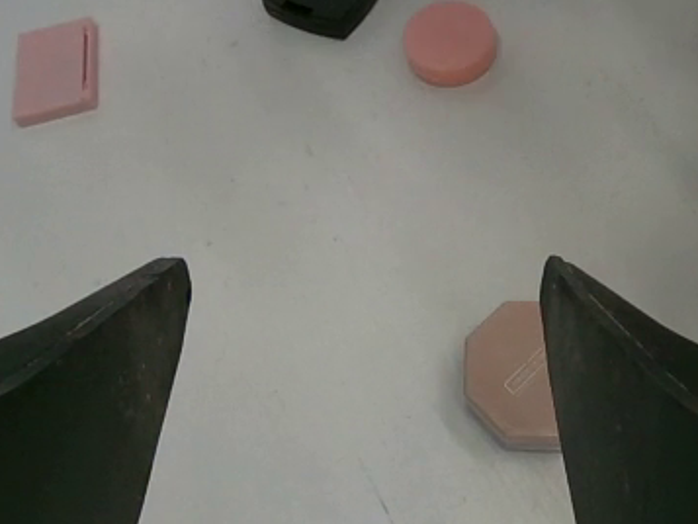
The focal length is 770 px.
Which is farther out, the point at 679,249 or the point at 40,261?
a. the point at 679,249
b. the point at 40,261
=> b
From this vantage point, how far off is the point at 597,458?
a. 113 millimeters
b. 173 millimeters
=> a
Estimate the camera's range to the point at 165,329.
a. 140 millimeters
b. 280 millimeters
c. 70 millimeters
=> a
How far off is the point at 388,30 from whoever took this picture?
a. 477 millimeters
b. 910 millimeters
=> a
